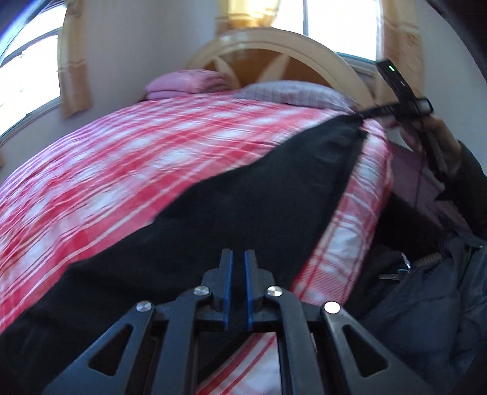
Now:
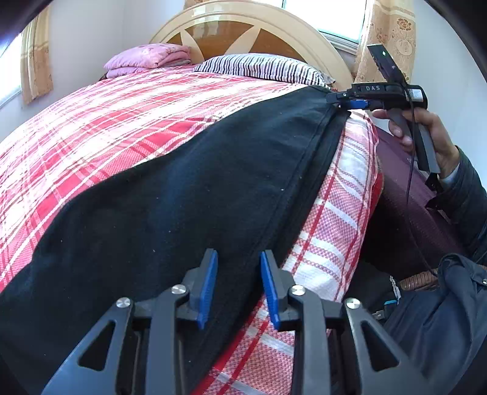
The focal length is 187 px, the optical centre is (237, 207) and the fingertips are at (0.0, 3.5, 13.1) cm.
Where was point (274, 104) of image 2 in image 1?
[314, 132]
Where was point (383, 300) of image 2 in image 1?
[396, 268]
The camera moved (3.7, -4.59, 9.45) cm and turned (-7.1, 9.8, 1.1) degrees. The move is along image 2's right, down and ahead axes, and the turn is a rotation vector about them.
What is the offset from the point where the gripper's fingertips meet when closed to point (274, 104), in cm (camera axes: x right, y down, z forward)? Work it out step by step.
Same point in image 1: (314, 132)
Lens distortion: too large to triangulate
Depth by eye ≈ 25.0 cm
Right of the camera ≈ 5.5 cm
Down from the camera ≈ -15.7 cm
Offset = (right, down, depth) - fingertips = (5.5, -15.7, 25.0) - (0.0, 3.5, 13.1) = (5.5, -19.2, 11.9) cm
Would the fingertips close on that exact spot? no
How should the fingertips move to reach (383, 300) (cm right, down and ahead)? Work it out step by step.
Same point in image 1: (396, 268)
Lens distortion: too large to triangulate
Depth by eye ≈ 14.7 cm
Right of the camera ≈ 17.1 cm
Down from the camera ≈ 11.0 cm
Offset = (right, down, depth) - fingertips = (17.1, 11.0, 14.7) - (0.0, 3.5, 13.1) = (17.1, 7.5, 1.6) cm
Would the fingertips close on that exact spot? no
